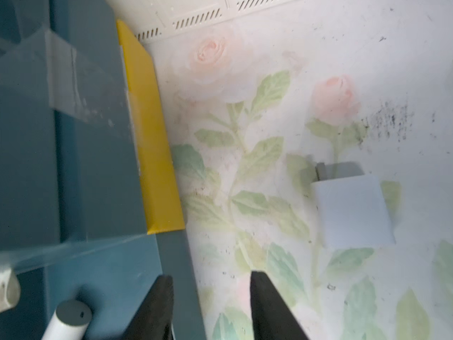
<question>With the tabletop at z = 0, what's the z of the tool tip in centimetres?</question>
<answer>14.6</answer>
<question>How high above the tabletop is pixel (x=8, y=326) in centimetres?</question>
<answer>4.7</answer>
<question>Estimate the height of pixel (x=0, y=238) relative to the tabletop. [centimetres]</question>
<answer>18.2</answer>
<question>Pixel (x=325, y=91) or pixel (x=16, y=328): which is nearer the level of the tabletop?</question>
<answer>pixel (x=325, y=91)</answer>
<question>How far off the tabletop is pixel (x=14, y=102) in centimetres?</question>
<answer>17.9</answer>
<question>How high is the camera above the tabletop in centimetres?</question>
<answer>24.7</answer>
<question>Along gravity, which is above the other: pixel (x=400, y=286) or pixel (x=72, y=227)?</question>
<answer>pixel (x=72, y=227)</answer>
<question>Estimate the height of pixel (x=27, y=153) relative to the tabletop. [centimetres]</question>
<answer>17.3</answer>
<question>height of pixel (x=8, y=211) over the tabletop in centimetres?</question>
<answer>18.0</answer>
